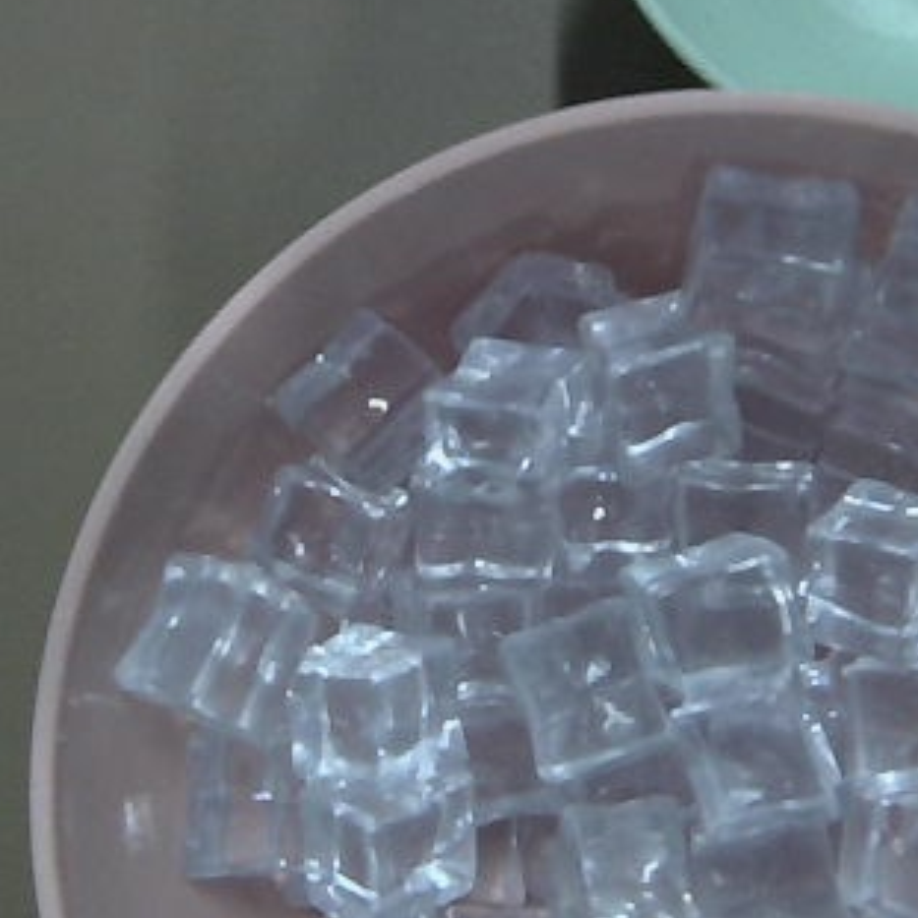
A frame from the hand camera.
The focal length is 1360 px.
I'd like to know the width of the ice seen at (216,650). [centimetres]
2.6 cm
